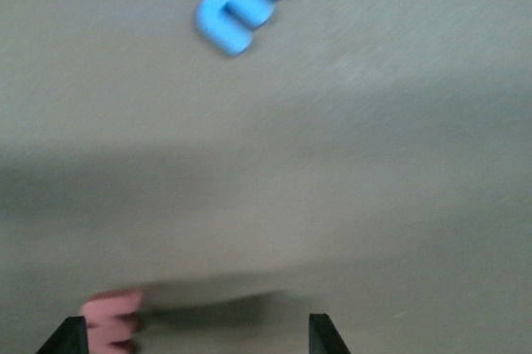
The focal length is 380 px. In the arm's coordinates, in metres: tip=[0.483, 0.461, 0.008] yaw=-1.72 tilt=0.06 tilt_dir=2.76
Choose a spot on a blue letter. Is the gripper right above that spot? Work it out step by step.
Blue letter: pixel (245, 1)
Going straight down, the gripper lands at: (200, 306)
Gap right in the picture ≈ 0.021 m
Gap up in the picture ≈ 0.132 m
Picture right, in the arm's axes = (cos(yaw), sin(yaw)) = (cos(-1.72), sin(-1.72)) = (-0.149, -0.989)
Picture up, in the arm's axes = (-sin(yaw), cos(yaw)) = (0.989, -0.149)
Move = gap right × picture right + gap up × picture up = 0.021 × (-0.149, -0.989) + 0.132 × (0.989, -0.149) = (0.127, -0.040) m
Goal = tip + move = (0.483, 0.461) + (0.127, -0.040) = (0.610, 0.421) m
Distance to move = √(0.127² + (-0.040)²) = 0.133 m
Lined up (within 0.02 m)? 0.133 ≥ 0.02, so no
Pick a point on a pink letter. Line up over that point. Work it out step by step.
Pink letter: pixel (113, 324)
Going straight down, the gripper lands at: (200, 306)
Gap right in the picture ≈ -0.039 m
Gap up in the picture ≈ -0.004 m
Picture right, in the arm's axes = (cos(yaw), sin(yaw)) = (cos(-1.72), sin(-1.72)) = (-0.149, -0.989)
Picture up, in the arm's axes = (-sin(yaw), cos(yaw)) = (0.989, -0.149)
Move = gap right × picture right + gap up × picture up = -0.039 × (-0.149, -0.989) + (-0.004) × (0.989, -0.149) = (0.002, 0.039) m
Goal = tip + move = (0.483, 0.461) + (0.002, 0.039) = (0.485, 0.500) m
Distance to move = √(0.002² + 0.039²) = 0.039 m
Lined up already (within 0.02 m)? 0.039 ≥ 0.02, so no
